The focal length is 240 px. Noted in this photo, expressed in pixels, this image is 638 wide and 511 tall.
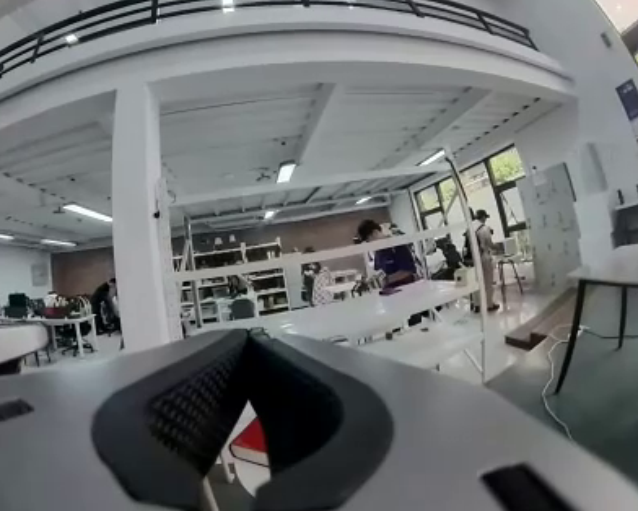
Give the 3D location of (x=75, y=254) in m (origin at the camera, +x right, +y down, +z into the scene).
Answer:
(-4.777, 0.206, 3.435)

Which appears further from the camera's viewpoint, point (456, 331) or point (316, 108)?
point (316, 108)

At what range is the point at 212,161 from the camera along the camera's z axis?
9.316ft

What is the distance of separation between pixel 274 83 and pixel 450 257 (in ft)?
13.593

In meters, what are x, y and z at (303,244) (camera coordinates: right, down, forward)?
(-0.303, -0.208, 5.027)

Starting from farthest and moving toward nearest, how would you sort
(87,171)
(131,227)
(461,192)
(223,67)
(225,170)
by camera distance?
(225,170)
(87,171)
(461,192)
(223,67)
(131,227)

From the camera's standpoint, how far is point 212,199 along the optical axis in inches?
47.99

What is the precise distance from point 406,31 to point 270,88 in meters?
1.211

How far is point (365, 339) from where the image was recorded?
2150mm

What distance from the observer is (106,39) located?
820 millimetres

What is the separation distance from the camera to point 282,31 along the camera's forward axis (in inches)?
49.55

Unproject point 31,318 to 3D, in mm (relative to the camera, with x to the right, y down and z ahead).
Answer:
(-5307, 1583, 2747)

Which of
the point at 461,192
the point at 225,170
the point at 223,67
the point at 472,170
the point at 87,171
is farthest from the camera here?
the point at 472,170

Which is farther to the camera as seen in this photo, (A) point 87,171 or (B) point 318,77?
(A) point 87,171

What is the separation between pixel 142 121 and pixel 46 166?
2202 millimetres

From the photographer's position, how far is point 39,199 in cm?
201.9

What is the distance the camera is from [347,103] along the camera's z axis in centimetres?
233.7

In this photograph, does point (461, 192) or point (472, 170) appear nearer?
point (461, 192)

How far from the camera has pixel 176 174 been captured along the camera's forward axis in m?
2.943

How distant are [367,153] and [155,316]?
3.858 m

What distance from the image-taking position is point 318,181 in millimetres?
1401

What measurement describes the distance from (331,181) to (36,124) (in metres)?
2.186

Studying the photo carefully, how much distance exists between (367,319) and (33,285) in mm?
6225
